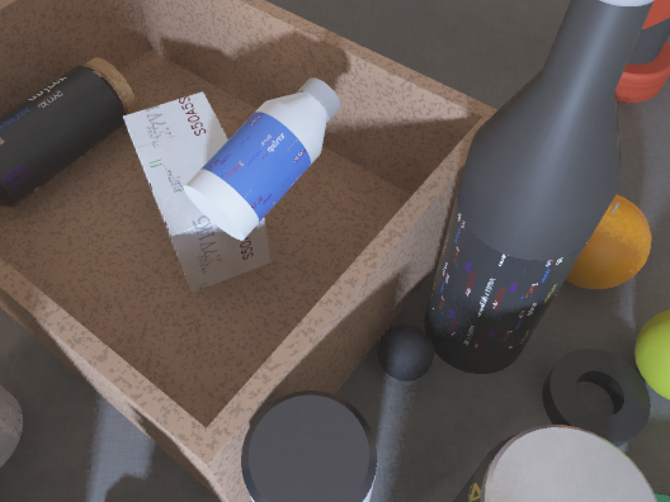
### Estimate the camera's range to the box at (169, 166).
0.45 m

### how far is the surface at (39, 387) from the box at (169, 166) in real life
0.18 m

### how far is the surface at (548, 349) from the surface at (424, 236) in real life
0.14 m

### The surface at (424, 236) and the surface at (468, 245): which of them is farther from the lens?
the surface at (424, 236)

